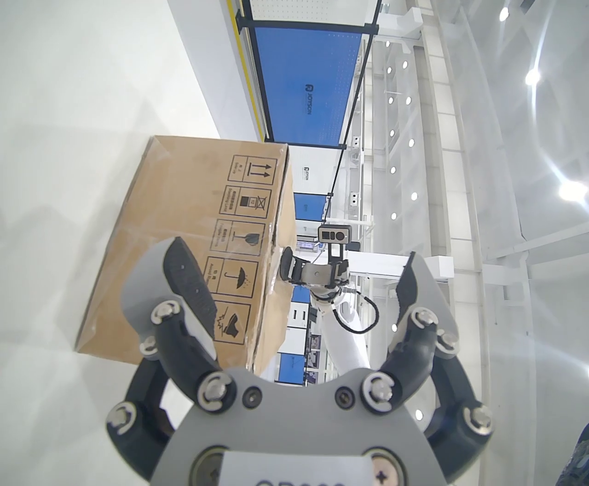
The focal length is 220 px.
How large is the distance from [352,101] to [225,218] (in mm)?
2612

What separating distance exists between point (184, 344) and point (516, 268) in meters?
4.963

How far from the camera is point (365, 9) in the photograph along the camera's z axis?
1.518m

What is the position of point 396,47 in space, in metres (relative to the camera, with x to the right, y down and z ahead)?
(2.787, -5.592, 5.888)

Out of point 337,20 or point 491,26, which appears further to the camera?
point 491,26

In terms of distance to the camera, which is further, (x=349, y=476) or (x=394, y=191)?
(x=394, y=191)

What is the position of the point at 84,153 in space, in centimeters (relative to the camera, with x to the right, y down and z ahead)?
(-18.8, -7.9, 18.1)

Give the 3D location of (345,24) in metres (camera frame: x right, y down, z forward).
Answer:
(0.376, -1.744, 1.643)

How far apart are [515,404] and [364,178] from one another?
569.2 cm

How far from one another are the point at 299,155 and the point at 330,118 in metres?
0.728

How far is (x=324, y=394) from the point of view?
6.1 cm

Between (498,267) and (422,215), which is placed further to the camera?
(422,215)

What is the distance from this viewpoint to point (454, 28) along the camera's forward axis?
461.0 cm

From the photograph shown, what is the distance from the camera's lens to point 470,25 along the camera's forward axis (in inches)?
161.57

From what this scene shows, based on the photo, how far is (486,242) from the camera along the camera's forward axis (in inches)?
157.99

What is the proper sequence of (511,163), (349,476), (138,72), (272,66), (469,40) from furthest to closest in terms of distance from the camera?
1. (469,40)
2. (511,163)
3. (272,66)
4. (138,72)
5. (349,476)

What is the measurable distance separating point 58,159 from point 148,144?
4.29 inches

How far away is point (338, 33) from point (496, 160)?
152.97 inches

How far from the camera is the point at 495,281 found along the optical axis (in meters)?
3.802

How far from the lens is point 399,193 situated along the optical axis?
19.246 feet

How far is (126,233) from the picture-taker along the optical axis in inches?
8.35

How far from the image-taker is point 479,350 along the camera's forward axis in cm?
392.1

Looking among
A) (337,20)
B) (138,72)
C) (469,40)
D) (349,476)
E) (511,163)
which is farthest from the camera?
(469,40)
